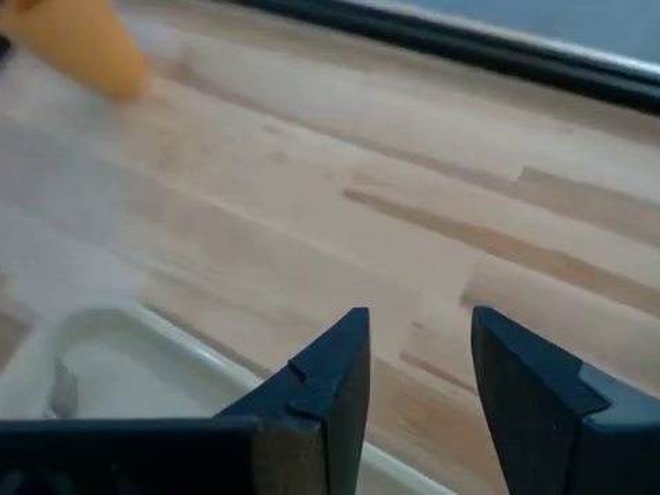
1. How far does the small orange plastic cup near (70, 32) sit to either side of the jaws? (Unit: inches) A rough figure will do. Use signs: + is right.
-10
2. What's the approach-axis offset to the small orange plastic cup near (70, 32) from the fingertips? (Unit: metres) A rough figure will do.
0.28
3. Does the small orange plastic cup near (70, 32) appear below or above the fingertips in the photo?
above
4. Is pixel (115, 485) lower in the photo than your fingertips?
yes
